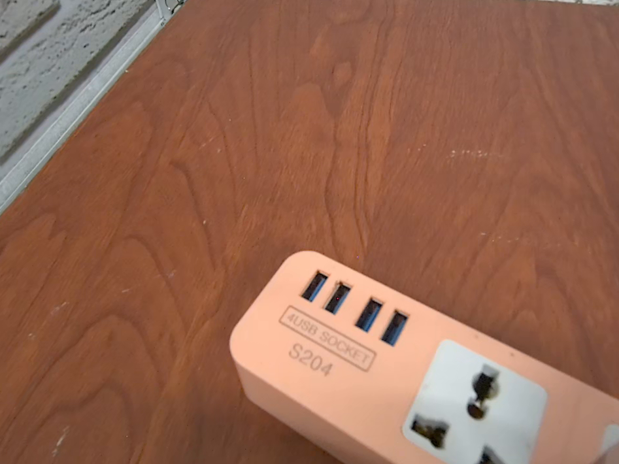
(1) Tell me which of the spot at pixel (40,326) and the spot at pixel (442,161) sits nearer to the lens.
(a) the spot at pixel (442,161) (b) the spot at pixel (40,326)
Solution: b
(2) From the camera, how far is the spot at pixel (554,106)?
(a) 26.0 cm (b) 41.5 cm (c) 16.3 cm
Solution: a
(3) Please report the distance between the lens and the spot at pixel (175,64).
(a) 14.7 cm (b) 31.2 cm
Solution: b
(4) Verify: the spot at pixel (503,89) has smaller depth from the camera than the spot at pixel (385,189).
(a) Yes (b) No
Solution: b
